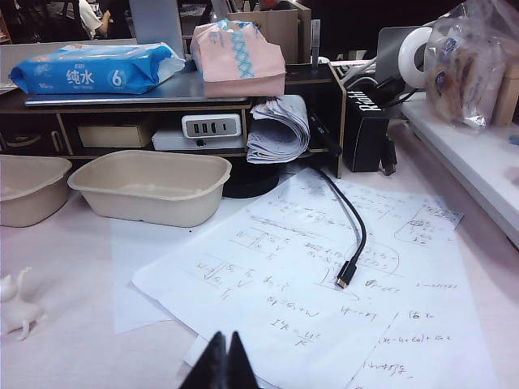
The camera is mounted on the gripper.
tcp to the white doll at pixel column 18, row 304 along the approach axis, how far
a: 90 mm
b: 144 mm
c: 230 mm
b
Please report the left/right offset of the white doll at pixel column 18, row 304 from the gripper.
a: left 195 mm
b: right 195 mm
a
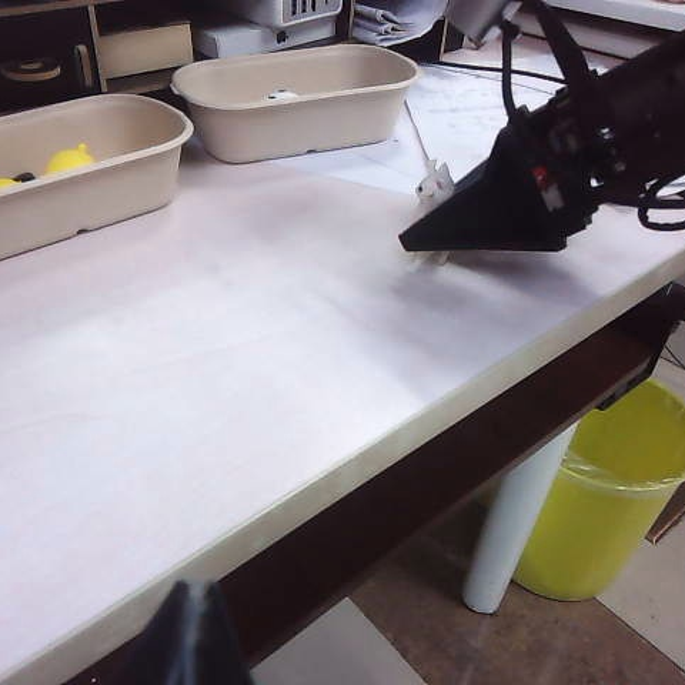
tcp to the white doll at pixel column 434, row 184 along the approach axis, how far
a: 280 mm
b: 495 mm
a
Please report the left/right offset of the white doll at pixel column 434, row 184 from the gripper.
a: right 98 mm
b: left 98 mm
a
